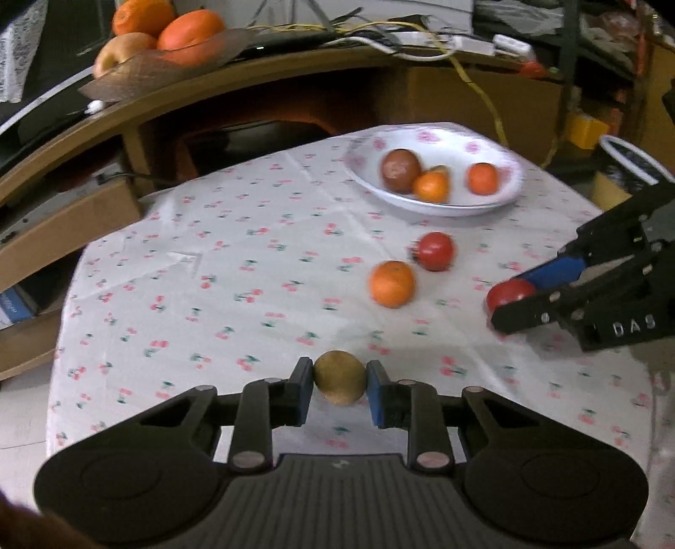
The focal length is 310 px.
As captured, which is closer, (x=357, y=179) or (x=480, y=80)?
(x=357, y=179)

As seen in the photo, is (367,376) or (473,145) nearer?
(367,376)

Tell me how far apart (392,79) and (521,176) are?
0.32m

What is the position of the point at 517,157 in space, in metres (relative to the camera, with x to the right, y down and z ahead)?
(0.251, -0.190, 0.359)

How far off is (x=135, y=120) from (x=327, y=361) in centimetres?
35.8

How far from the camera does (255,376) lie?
18.1 cm

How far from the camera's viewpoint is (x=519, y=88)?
0.45 metres

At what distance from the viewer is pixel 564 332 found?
7.11 inches

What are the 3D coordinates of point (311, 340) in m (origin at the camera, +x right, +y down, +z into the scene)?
(-0.018, 0.030, 0.197)

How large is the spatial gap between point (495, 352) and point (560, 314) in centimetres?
6.2

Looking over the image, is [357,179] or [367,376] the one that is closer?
[367,376]

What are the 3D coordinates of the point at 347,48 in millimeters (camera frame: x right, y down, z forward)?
(11, -342, 342)

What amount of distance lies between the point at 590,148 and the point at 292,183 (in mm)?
1158

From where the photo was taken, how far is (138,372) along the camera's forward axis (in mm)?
180

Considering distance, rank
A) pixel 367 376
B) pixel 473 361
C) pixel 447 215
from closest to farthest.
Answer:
1. pixel 367 376
2. pixel 473 361
3. pixel 447 215

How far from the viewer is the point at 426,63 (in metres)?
0.38

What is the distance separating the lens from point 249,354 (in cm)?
19.1

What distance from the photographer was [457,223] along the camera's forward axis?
265mm

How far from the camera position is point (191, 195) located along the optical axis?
1.090ft

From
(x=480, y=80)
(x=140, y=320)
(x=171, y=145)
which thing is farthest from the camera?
(x=480, y=80)

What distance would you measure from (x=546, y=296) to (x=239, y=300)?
0.20 m

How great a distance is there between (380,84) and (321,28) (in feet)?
0.55

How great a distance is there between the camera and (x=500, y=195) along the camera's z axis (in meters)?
0.27
